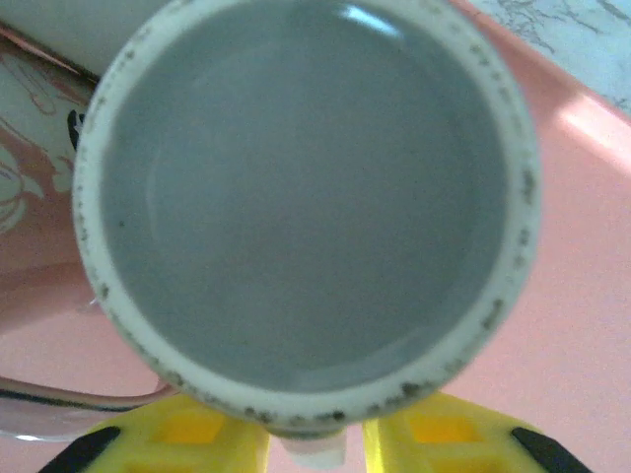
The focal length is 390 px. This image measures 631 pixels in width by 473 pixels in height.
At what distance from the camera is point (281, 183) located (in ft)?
0.20

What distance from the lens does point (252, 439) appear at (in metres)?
0.07

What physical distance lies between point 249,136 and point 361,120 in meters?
0.02

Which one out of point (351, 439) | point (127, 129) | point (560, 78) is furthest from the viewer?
point (351, 439)

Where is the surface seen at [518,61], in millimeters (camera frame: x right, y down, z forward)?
(68, -60, 129)

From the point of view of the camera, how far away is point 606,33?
0.13m

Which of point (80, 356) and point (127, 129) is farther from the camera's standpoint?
point (80, 356)

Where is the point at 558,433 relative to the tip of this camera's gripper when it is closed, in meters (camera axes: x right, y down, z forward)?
(0.089, 0.035, 0.049)

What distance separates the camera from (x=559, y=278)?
0.14 m

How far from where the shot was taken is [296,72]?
0.199 ft

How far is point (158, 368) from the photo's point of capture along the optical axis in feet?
0.18

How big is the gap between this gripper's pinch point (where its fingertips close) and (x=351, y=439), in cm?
7.1

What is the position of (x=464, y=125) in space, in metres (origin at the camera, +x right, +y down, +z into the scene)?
(0.022, -0.017, 0.056)

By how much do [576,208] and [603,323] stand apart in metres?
0.04

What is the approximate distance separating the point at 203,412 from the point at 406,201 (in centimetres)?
5.1

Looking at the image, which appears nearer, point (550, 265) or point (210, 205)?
point (210, 205)

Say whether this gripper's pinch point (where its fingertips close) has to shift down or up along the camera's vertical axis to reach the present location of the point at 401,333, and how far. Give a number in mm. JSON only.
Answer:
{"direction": "up", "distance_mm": 22}

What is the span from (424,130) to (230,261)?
3.6 cm

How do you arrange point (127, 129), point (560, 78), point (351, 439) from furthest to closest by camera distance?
1. point (351, 439)
2. point (560, 78)
3. point (127, 129)

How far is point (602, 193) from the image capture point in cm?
13.5

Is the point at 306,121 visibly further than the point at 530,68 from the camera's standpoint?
No

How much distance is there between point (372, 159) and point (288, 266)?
2.1 cm

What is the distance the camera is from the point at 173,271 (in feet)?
0.20

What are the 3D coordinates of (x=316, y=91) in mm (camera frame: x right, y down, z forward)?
(0, -23, 61)

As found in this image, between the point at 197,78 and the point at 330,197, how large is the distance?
28mm

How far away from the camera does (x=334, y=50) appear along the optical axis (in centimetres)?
6.0

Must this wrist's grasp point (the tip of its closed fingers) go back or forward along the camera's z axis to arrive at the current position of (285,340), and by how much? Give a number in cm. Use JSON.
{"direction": "back", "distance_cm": 3.3}
